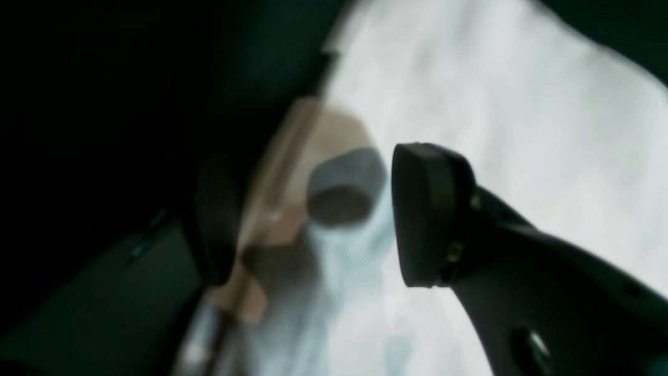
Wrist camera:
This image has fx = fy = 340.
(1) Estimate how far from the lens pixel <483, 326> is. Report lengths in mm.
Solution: Seen from the camera, pixel <483, 326> lies at a depth of 81 millimetres.
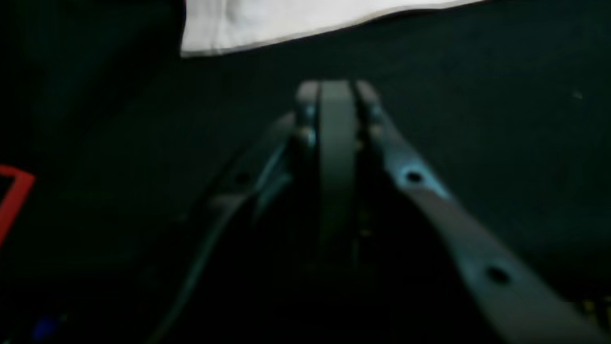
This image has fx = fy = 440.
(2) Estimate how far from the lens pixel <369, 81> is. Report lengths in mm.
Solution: Seen from the camera, pixel <369, 81> lies at a depth of 183 millimetres.
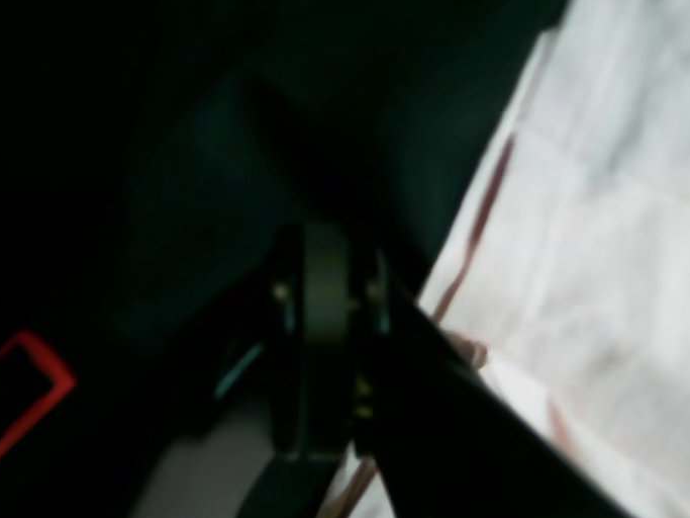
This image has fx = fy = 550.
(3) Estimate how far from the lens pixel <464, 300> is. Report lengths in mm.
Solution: Seen from the camera, pixel <464, 300> lies at a depth of 190 millimetres.
